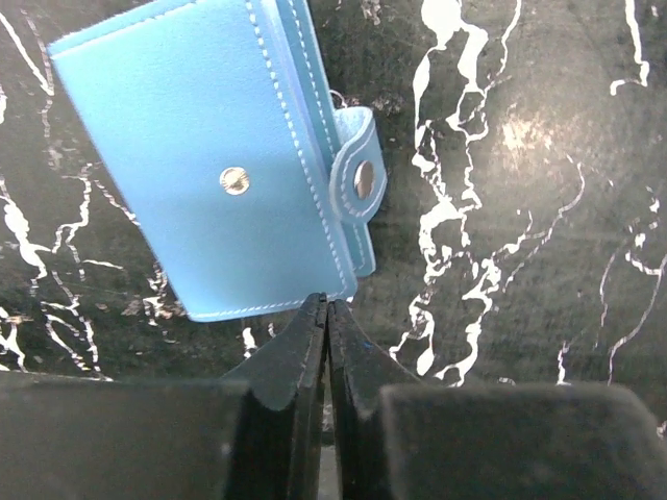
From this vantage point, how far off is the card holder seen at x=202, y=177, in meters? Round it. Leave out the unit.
0.14
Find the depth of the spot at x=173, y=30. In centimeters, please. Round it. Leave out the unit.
12
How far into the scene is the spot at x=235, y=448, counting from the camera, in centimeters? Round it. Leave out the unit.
3
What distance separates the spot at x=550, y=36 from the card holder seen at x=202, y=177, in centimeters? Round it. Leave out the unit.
11
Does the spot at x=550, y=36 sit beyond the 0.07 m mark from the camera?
Yes
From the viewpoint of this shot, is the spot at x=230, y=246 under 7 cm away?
No
